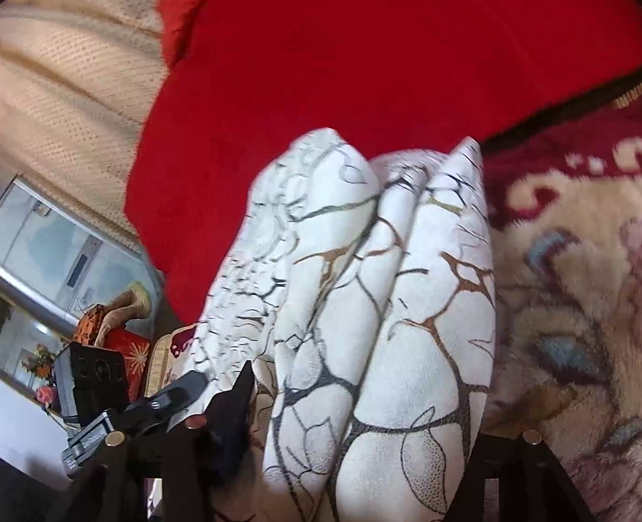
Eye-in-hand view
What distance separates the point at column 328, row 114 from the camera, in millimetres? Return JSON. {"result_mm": 341}
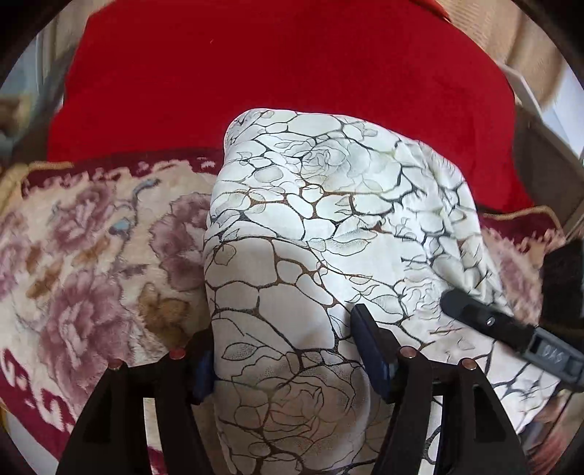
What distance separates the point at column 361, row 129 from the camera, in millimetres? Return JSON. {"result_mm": 153}
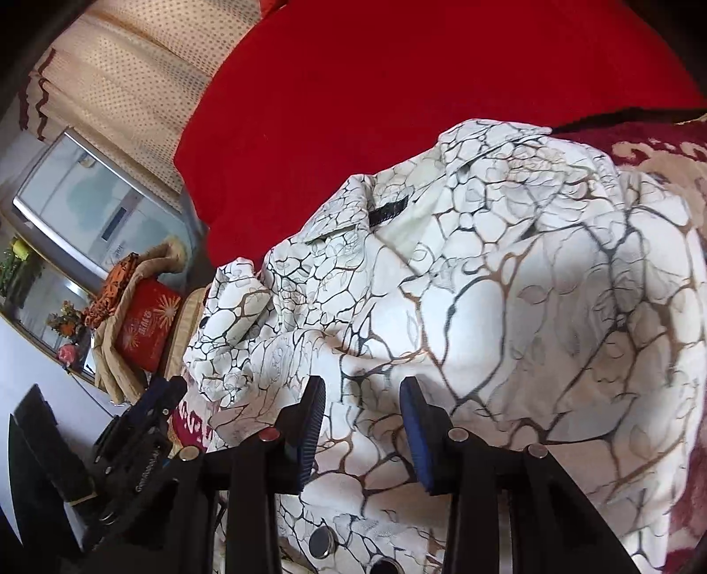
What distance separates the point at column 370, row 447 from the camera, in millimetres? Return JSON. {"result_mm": 127}
